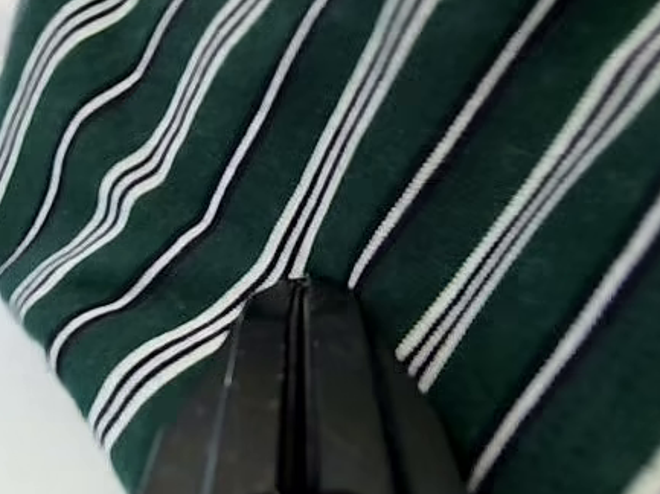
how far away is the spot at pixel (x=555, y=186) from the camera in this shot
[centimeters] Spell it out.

Eight centimetres

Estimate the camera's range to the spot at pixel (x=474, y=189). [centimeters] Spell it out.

Eight centimetres

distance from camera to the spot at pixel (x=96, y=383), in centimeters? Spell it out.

Eleven centimetres

